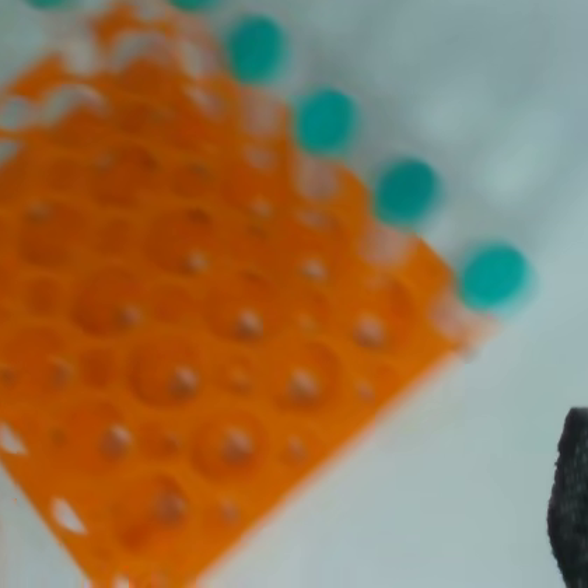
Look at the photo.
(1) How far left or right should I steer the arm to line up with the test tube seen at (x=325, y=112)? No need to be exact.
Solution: 5 cm to the right.
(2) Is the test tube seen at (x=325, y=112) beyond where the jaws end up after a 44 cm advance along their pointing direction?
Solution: No.
